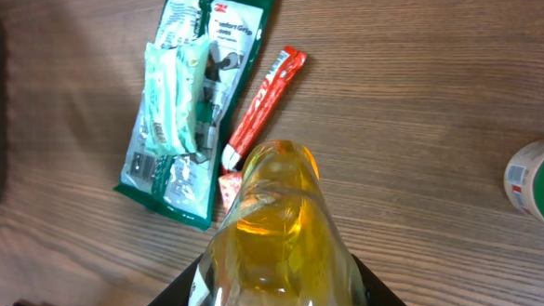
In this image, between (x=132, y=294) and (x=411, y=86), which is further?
(x=132, y=294)

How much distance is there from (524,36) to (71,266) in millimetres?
613

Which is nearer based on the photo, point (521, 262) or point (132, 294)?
point (521, 262)

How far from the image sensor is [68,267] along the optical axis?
0.457 meters

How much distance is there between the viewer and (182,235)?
14.80 inches

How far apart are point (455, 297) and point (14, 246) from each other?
2.105 ft

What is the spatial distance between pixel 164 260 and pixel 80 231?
15.5 cm

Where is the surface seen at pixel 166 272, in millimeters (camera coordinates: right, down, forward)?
(-135, 153, 388)

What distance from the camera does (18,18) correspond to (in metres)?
0.476

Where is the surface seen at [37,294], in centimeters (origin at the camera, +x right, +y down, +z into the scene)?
(-37.8, 22.8, 48.7)

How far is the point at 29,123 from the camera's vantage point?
0.476 meters

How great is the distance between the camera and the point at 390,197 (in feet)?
0.931

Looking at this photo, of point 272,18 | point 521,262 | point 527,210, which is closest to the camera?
point 527,210

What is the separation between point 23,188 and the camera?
0.488 m

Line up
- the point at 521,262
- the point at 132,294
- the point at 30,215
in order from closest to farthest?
the point at 521,262 < the point at 132,294 < the point at 30,215

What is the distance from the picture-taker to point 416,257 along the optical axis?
277 millimetres

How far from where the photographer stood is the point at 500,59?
0.247m

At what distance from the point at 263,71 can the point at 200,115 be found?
8.9 centimetres

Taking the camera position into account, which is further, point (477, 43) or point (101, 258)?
point (101, 258)

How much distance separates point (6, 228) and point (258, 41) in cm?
53.3

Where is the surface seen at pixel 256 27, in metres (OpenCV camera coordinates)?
(-0.016, -0.131, 0.316)

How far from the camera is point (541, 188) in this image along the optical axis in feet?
0.602

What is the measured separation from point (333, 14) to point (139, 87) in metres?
0.255
